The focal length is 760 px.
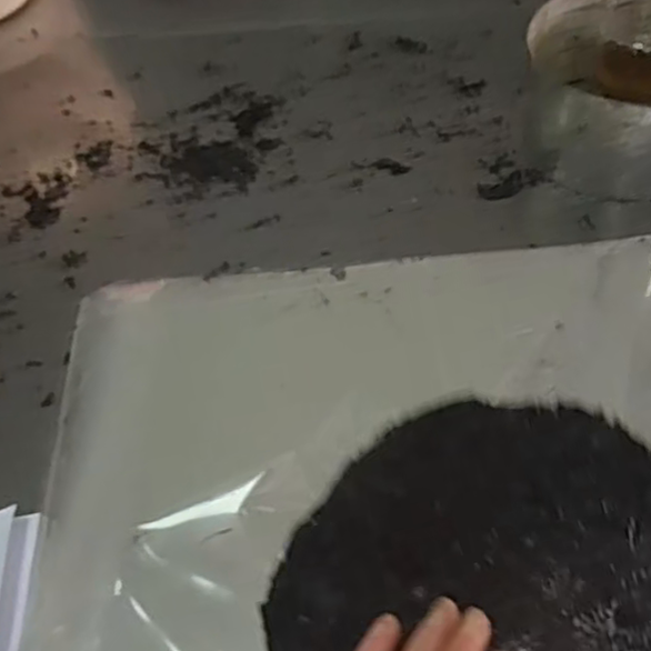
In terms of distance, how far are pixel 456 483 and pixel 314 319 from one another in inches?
10.19

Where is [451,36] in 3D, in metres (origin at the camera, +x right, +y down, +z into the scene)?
(0.143, -0.316, 0.864)

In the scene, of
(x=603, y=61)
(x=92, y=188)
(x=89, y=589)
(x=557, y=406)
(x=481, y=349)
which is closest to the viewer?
(x=557, y=406)

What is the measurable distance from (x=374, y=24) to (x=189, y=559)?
65.1 centimetres

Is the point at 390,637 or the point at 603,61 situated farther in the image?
the point at 603,61

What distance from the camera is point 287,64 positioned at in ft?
2.76

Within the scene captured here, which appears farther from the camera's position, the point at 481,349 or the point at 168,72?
the point at 168,72

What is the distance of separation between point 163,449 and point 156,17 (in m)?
0.62

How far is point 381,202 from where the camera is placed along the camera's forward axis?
69.2 centimetres

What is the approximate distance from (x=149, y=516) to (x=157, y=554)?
2.8 cm

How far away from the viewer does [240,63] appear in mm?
853

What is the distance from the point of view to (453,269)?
0.60m

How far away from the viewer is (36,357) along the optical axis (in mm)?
625

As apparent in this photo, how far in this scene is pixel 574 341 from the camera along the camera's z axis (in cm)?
52.3

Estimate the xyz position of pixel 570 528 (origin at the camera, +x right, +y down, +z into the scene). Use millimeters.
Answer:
(109, 90, 319)

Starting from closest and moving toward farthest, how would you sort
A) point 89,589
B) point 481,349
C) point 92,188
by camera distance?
point 89,589, point 481,349, point 92,188

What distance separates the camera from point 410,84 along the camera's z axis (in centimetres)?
80.7

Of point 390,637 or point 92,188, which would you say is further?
point 92,188

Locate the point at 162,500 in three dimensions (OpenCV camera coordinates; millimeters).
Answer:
(-103, 114, 501)

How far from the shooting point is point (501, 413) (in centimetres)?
38.4

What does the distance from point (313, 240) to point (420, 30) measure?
348mm

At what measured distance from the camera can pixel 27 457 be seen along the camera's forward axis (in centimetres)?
56.8

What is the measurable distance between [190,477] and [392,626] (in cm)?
24.0
